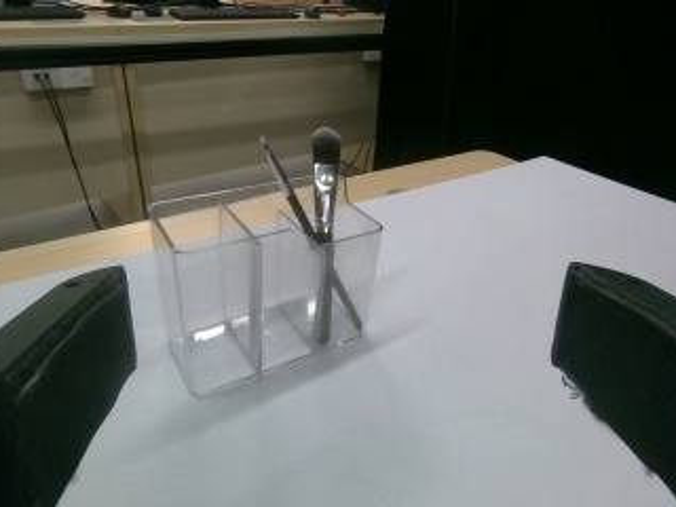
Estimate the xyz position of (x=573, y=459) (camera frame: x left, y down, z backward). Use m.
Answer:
(-0.126, 0.111, -0.256)

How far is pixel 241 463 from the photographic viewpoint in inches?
9.10

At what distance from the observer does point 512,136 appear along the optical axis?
133.2 cm

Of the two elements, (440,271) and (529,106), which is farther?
(529,106)

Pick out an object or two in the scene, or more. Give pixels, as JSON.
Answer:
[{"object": "clear plastic three-compartment organiser box", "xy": [267, 290]}]

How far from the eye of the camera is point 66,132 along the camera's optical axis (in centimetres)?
122.1

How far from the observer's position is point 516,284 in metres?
0.40

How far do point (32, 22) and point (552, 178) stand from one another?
1.30 metres

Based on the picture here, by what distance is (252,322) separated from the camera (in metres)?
0.26

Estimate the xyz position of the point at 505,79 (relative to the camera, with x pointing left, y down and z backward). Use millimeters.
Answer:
(-460, -481, -1303)

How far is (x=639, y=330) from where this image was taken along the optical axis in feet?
0.26

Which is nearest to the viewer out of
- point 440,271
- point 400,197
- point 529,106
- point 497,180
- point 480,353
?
point 480,353

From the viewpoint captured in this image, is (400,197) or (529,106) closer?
(400,197)

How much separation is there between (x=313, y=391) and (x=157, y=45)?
0.92 meters

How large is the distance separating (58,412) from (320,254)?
20.0 cm

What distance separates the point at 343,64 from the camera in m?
1.75

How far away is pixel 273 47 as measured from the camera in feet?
3.66

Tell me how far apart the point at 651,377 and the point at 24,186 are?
59.01 inches
